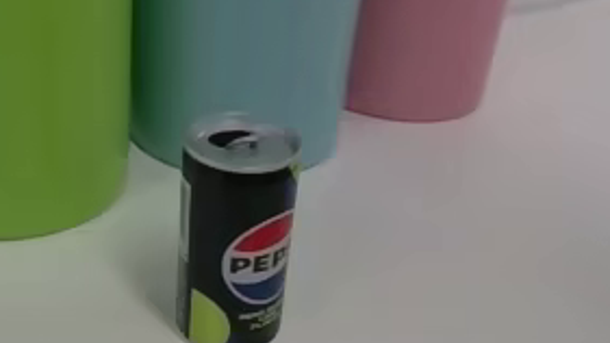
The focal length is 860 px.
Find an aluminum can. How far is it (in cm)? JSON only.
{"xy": [235, 235], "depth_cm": 37.0}
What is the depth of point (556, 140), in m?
0.639
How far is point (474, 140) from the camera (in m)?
0.629
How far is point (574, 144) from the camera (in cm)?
63.7
